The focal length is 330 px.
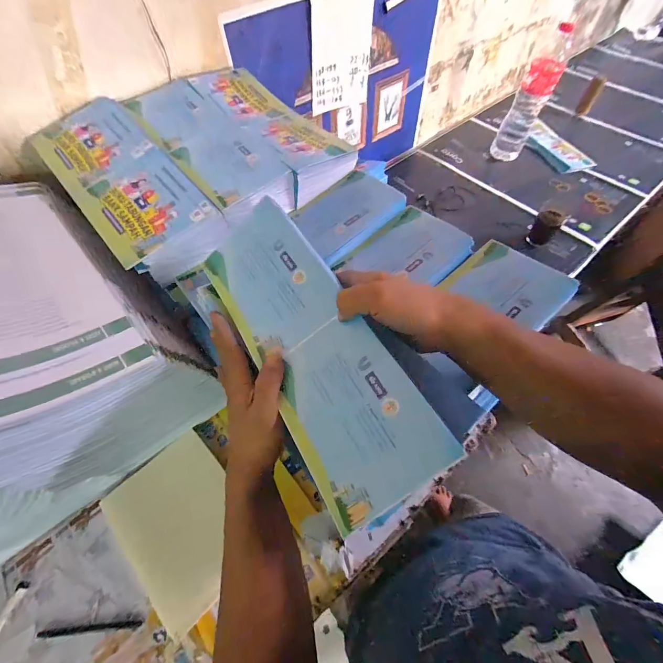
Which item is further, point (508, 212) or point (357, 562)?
point (508, 212)

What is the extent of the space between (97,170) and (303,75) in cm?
48.6

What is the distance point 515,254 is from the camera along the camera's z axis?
38.8 centimetres

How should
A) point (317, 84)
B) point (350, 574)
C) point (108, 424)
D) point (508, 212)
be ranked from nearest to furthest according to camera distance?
point (108, 424), point (350, 574), point (317, 84), point (508, 212)

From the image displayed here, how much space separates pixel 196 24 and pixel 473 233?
750 mm

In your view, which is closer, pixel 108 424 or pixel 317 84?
pixel 108 424

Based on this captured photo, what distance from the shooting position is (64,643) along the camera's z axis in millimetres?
431

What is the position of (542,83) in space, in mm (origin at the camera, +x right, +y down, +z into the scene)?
(561, -659, 871)

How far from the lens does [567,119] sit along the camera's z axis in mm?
1223

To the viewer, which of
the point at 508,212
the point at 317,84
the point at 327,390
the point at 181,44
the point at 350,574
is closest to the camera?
the point at 327,390

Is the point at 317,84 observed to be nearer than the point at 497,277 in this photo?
No

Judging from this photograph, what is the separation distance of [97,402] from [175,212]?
9.01 inches

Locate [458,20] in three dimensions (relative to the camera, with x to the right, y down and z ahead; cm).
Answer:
(34.4, -84.4, 88.9)

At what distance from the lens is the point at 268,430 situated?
28.8 cm

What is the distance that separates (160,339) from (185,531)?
36.9cm

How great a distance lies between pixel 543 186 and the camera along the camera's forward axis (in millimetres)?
1025

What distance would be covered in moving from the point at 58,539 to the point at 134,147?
1.916 ft

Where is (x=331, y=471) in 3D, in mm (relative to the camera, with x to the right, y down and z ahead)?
(0, 110, 257)

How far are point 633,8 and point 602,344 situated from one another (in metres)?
1.60

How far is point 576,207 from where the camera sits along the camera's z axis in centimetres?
96.2

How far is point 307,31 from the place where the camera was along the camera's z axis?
2.098 ft

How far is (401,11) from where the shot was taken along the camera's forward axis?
758mm

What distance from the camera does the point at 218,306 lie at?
1.173ft
